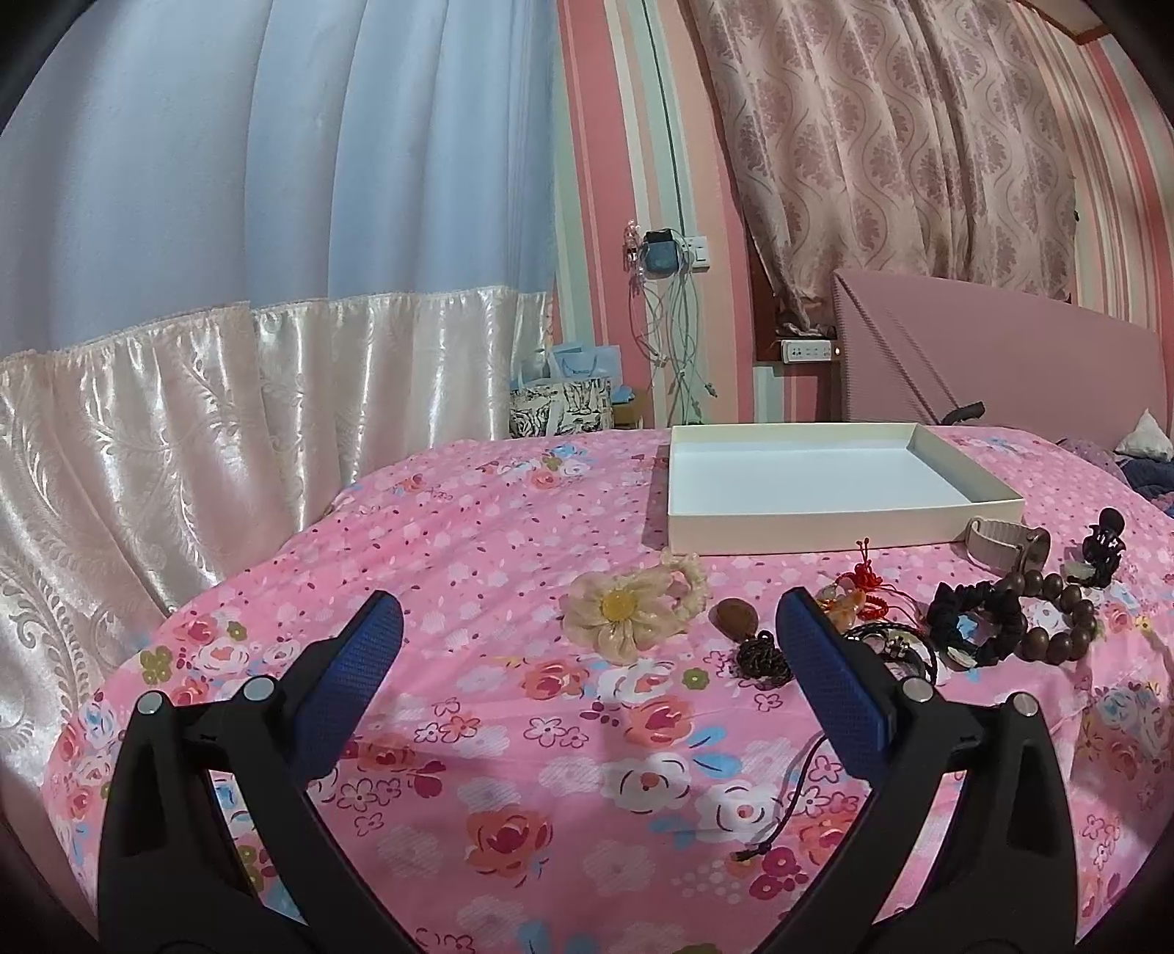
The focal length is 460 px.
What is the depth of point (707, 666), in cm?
21.9
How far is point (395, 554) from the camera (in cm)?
34.2
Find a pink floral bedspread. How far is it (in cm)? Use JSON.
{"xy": [523, 793], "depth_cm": 15.3}
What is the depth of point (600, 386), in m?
0.904
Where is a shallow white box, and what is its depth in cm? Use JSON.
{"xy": [748, 488], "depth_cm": 43.1}
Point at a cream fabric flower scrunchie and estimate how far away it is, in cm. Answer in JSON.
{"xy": [617, 617], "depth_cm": 24.8}
